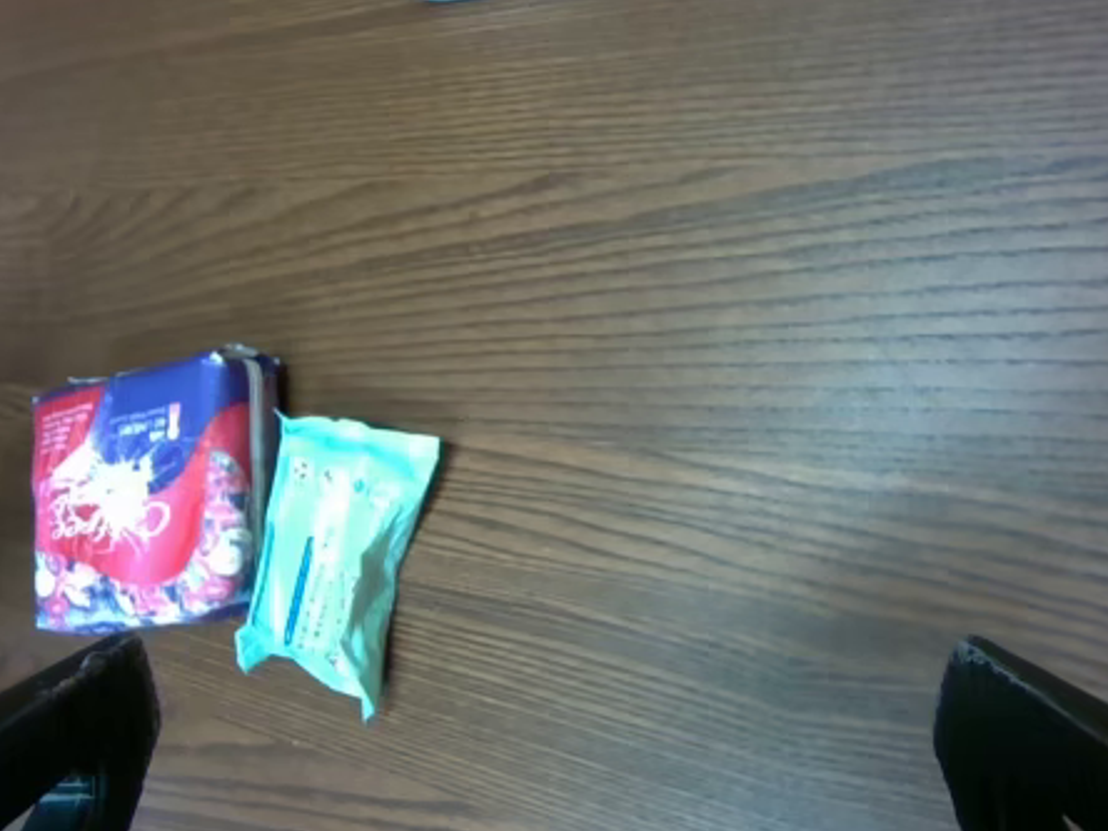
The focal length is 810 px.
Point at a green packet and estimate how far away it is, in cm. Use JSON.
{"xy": [353, 475], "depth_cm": 36.8}
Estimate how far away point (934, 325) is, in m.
0.298
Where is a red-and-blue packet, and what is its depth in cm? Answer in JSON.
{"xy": [158, 435], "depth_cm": 37.6}
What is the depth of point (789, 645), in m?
0.308
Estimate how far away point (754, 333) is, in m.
0.325
